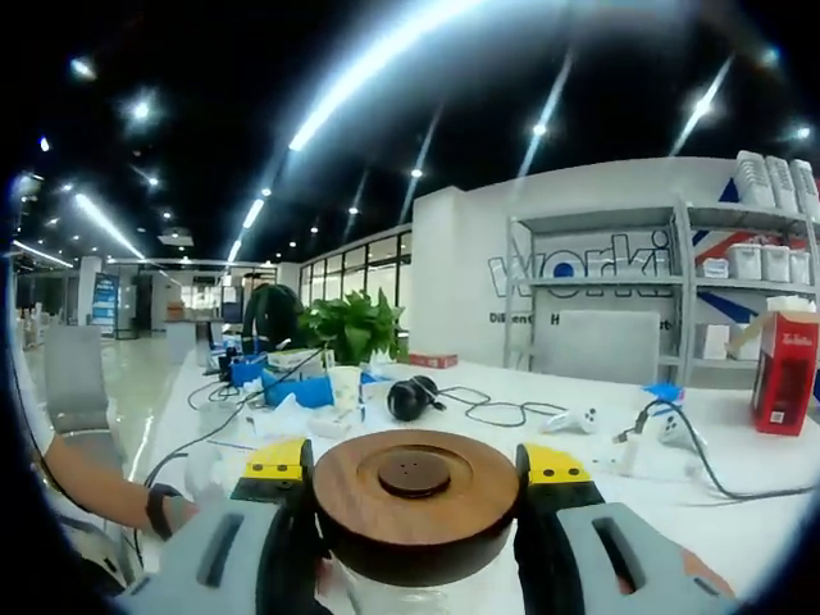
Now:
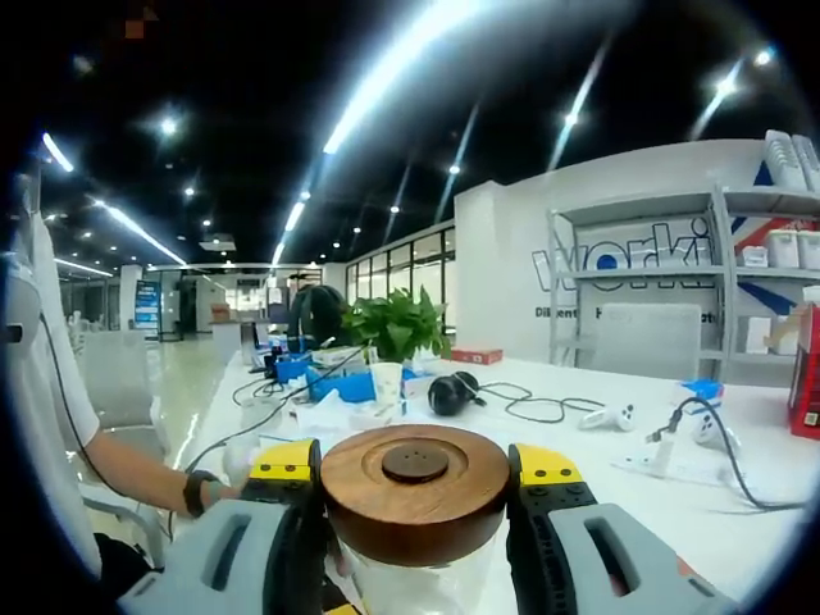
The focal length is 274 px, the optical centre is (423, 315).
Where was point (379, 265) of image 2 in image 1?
[334, 267]
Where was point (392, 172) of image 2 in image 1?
[353, 173]
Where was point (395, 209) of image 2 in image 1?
[353, 210]
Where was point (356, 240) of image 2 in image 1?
[313, 240]
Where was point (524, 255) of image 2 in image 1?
[481, 261]
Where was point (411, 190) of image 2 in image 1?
[370, 192]
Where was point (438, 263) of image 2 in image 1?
[393, 266]
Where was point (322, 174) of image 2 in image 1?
[284, 172]
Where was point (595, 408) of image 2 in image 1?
[556, 411]
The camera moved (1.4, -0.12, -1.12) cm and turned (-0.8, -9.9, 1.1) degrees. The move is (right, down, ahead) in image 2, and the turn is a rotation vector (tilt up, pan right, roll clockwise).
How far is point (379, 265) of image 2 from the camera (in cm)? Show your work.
Match in image 1: (334, 267)
Lens distortion: small
With the camera's turn undone = (334, 267) rotated by (0.8, 9.9, -1.1) degrees = (383, 266)
Parallax in x = 383 - 379 = 4 px, too small to triangulate
Depth ≈ 569.4 cm
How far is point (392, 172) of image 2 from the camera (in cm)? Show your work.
Match in image 1: (353, 173)
Lens distortion: too large to triangulate
Depth ≈ 306.7 cm
